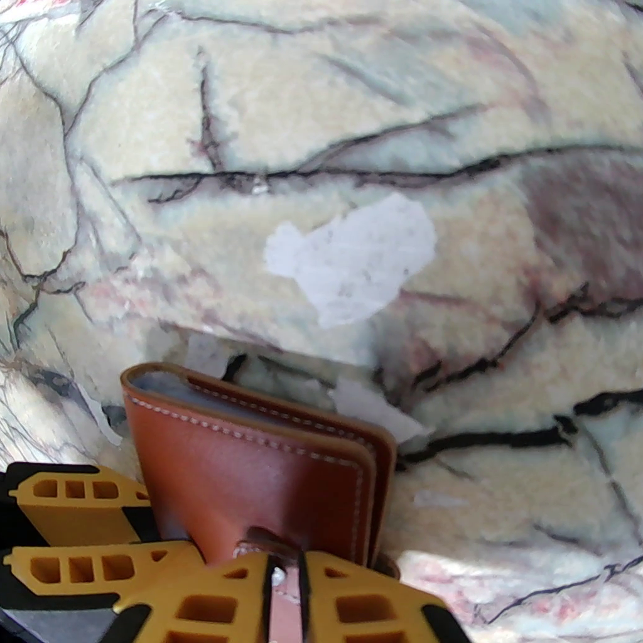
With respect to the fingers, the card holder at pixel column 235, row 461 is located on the left.
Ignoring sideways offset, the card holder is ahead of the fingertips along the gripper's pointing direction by 0.9 centimeters.
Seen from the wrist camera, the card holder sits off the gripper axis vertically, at 1.6 centimeters up.
